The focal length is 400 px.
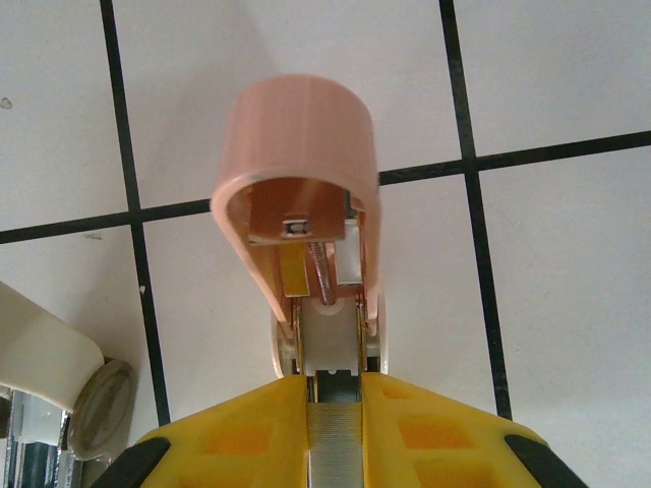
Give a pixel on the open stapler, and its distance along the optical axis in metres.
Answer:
(302, 163), 0.048 metres

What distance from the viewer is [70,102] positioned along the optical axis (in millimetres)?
123

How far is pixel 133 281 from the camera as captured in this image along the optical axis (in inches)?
4.81

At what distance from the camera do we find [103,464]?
113 millimetres

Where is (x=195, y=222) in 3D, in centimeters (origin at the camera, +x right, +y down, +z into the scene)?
(-3.9, -0.8, 12.0)

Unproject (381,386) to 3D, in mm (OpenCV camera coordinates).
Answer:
(12, 28, 81)

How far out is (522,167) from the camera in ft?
0.366

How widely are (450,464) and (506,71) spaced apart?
0.102 m

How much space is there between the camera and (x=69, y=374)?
0.307 feet

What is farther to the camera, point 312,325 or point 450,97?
point 450,97

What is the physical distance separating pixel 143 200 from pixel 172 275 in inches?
0.95

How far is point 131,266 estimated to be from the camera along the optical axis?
12.2cm

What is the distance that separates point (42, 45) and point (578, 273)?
0.174 m

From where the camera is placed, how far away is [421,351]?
0.114 meters

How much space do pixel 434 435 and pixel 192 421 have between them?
0.043 meters

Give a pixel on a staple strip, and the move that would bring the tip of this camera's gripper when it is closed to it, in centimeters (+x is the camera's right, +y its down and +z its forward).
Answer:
(336, 447), offset (0.0, 1.2, -0.1)

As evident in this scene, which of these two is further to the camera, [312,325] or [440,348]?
[440,348]

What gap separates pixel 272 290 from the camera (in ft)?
0.248
